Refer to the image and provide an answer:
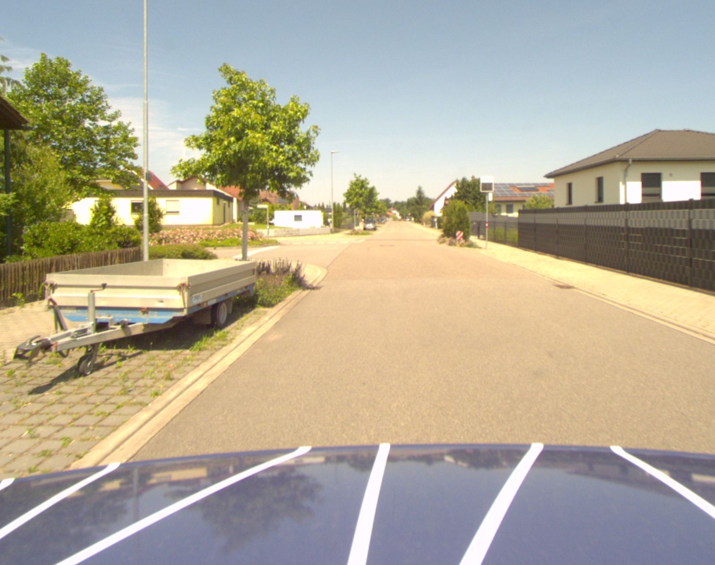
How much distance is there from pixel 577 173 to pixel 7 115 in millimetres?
25445

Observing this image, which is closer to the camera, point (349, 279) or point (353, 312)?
point (353, 312)

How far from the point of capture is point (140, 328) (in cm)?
530

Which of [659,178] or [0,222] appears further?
[659,178]

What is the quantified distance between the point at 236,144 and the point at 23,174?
9808 millimetres

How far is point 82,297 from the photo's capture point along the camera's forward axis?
529 centimetres

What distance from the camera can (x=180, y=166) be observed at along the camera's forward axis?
8809 mm

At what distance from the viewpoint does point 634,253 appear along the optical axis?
11059mm

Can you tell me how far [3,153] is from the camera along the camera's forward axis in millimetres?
11878

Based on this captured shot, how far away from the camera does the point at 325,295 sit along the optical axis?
10.2m

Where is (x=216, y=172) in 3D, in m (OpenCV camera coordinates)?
(-2.72, -2.18, 8.84)

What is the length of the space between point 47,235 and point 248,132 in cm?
661

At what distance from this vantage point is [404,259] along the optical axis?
1721 centimetres

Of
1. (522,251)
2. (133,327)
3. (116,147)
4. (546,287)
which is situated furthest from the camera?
(116,147)

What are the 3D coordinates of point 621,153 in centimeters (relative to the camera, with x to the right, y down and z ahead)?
(1503, -722, 2382)

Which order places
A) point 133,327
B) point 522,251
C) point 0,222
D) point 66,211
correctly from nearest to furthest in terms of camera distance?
1. point 133,327
2. point 0,222
3. point 66,211
4. point 522,251

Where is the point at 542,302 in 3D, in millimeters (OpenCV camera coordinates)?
(3847, 392, 9174)

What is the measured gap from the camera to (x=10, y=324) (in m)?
7.58

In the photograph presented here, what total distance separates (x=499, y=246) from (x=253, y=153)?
20533 mm

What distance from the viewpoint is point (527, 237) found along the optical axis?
2012 cm

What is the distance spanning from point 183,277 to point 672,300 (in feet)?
30.8

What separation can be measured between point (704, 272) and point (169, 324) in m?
9.55

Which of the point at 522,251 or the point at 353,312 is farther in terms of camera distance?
the point at 522,251
